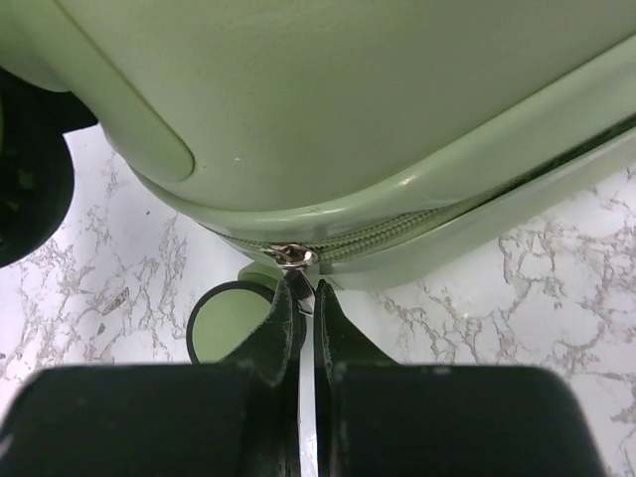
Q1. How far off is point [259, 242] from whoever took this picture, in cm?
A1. 12.8 centimeters

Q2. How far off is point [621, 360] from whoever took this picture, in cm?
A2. 18.6 centimeters

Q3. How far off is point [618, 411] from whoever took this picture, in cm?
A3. 17.9 centimeters

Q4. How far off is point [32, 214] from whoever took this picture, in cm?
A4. 12.2 centimeters

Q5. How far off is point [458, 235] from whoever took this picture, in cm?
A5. 16.7 centimeters

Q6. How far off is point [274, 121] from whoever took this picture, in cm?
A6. 8.9 centimeters

